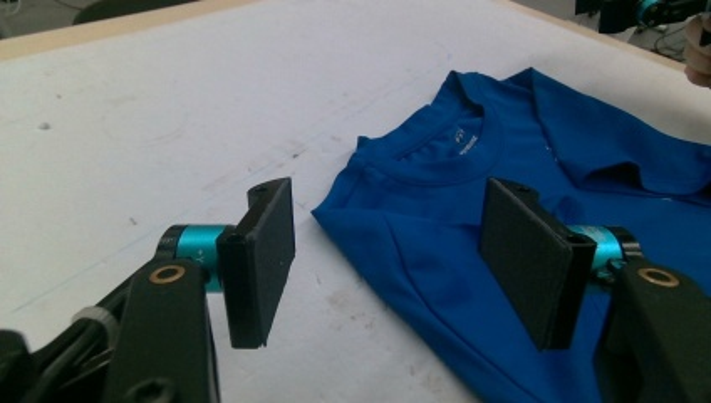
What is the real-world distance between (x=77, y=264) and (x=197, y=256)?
120mm

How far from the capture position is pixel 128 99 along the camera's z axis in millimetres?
245

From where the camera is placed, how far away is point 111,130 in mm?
222

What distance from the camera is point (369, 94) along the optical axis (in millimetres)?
287

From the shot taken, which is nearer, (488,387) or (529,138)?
(488,387)

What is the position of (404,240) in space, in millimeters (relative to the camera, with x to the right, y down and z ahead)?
(23, 19, 173)

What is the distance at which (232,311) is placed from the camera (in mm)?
78

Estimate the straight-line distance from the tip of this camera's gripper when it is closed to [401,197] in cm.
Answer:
9.9

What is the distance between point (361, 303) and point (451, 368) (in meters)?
0.046

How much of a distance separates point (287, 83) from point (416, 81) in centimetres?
11.0

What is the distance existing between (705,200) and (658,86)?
0.194 metres

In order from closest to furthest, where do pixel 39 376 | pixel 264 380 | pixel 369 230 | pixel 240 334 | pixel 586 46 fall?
1. pixel 39 376
2. pixel 240 334
3. pixel 264 380
4. pixel 369 230
5. pixel 586 46

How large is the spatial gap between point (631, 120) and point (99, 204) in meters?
0.382

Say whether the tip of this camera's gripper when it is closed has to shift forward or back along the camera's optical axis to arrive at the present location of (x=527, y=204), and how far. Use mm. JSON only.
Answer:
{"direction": "back", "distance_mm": 20}

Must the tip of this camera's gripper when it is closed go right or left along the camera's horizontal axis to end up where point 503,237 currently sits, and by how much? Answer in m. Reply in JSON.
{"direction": "right", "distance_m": 0.030}

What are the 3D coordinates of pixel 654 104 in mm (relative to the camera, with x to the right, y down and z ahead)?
(286, -92, 345)

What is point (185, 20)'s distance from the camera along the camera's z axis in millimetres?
335

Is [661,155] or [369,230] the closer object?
[369,230]

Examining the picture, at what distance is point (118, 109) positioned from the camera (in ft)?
0.776

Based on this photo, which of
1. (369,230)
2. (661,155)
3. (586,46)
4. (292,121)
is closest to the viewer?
(369,230)

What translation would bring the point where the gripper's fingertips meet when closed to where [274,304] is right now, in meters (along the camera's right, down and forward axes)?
(-0.030, 0.023, -0.023)

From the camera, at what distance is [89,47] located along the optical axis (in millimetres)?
284

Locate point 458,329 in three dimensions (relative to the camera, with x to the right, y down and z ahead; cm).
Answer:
(4.3, 5.4, 15.3)

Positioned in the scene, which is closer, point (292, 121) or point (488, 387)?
point (488, 387)

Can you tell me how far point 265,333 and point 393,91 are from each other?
25.0 cm

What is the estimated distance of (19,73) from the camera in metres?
0.250

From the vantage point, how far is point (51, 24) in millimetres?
1574
